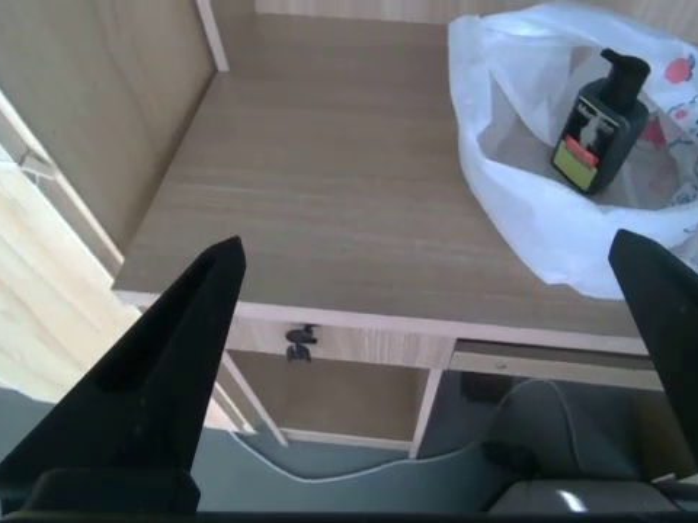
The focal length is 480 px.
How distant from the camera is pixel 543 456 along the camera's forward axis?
3.193ft

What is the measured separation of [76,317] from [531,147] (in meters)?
0.563

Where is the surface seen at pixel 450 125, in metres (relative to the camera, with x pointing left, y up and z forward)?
(-0.114, 0.154, 0.543)

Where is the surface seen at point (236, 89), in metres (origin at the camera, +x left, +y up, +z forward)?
(0.136, 0.206, 0.584)

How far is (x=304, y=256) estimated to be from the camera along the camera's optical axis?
439 millimetres

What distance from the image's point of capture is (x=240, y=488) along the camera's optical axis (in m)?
0.983

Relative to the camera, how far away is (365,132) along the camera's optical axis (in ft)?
1.763

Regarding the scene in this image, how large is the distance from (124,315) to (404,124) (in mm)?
393

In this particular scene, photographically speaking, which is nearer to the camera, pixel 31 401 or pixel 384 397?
pixel 384 397

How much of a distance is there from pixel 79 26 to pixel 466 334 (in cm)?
40.2

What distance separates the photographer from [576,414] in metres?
1.018

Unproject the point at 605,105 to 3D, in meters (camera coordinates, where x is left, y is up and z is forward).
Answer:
(-0.225, 0.138, 0.411)

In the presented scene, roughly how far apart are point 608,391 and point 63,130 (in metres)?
1.120

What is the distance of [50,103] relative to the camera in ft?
1.232

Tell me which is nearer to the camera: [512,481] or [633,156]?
[633,156]

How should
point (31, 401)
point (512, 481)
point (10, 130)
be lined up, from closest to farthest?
point (10, 130), point (512, 481), point (31, 401)

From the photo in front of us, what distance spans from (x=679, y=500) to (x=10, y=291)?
1203mm

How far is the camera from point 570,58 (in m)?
0.471

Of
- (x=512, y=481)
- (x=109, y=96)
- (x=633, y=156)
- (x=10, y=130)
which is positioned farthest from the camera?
(x=512, y=481)

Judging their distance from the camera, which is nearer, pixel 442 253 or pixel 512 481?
pixel 442 253

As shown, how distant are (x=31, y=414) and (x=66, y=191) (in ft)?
3.162

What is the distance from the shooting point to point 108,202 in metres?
0.454

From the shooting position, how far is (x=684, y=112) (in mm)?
454
